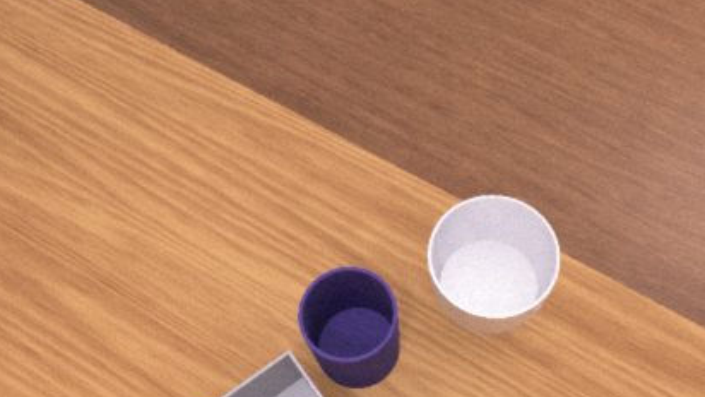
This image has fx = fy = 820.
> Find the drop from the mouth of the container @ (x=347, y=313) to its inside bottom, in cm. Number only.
9.5
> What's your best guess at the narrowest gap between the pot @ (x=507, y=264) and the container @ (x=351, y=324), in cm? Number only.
4.0
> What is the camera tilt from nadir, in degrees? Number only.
26
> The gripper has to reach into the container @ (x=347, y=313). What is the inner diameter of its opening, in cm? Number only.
7.6
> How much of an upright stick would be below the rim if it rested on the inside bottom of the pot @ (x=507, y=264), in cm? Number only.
7.9
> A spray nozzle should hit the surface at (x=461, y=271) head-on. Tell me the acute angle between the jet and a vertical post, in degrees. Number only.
0
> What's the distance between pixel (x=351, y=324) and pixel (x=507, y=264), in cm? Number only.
16.2
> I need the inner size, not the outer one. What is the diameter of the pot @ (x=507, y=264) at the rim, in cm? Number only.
11.0
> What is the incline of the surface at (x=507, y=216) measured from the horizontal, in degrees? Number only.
86
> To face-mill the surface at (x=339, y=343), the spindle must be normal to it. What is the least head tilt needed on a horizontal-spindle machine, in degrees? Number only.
90
